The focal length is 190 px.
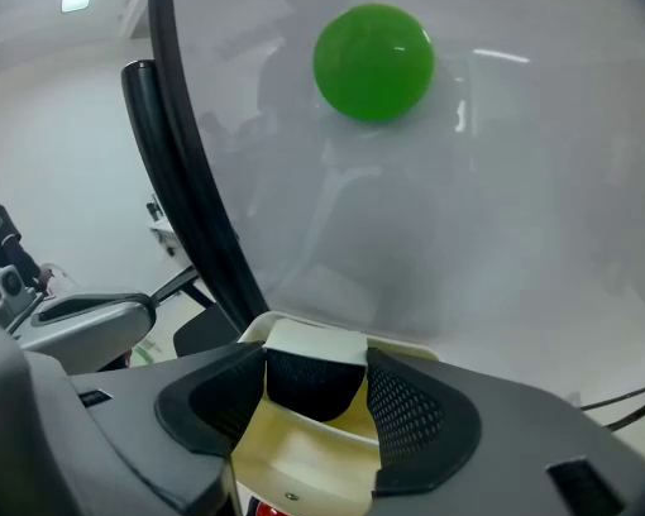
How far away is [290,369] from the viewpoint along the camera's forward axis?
0.096 meters

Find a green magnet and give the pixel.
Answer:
(373, 63)

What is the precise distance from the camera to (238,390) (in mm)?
81

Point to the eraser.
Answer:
[314,383]

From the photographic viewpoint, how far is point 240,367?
8.2 cm

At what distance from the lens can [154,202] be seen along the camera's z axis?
159.8 cm

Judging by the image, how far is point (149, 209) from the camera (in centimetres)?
158.0

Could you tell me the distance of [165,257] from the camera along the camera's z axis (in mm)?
1896

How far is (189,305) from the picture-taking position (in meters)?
1.807

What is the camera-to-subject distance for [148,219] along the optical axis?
1.603 metres

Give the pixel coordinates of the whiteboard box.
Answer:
(292, 463)
